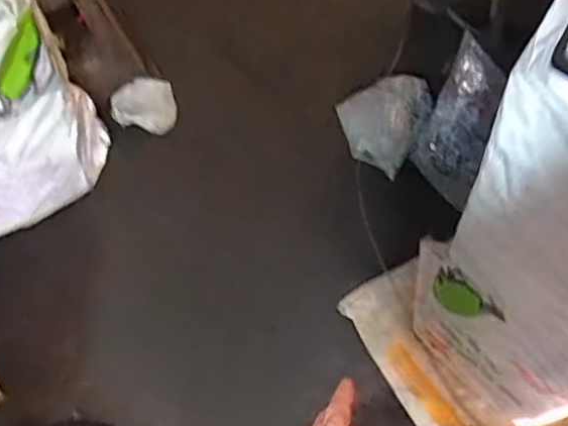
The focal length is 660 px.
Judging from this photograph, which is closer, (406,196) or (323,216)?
(406,196)

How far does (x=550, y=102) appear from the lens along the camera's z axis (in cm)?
58.1

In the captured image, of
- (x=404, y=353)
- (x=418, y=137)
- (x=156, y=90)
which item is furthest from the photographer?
(x=156, y=90)

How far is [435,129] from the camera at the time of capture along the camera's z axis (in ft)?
4.852

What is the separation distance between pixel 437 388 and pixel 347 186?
0.690 meters

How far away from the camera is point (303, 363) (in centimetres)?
187.7

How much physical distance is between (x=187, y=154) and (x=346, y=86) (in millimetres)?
471

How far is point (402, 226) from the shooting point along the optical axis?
1646 mm

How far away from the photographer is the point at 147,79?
1.861 metres

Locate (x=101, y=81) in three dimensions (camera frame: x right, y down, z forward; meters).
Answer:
(-0.481, -0.347, 1.834)

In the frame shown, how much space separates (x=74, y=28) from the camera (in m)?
1.804

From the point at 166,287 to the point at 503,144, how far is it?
4.362 feet

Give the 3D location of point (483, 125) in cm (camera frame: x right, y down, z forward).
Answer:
(43.6, -19.0, 143.3)

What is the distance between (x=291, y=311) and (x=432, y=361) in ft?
1.995

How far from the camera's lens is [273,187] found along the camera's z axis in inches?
73.86

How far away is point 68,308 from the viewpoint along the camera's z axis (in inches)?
69.60

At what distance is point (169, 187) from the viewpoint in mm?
1862

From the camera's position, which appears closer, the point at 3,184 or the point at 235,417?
the point at 3,184

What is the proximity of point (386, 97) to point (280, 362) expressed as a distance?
0.808 meters

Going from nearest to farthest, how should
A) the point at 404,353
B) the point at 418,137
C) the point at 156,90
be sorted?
the point at 404,353
the point at 418,137
the point at 156,90

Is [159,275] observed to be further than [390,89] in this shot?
Yes

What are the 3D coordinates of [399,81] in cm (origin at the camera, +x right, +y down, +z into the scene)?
(28.3, -32.1, 163.0)

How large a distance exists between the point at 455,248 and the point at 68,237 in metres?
1.176
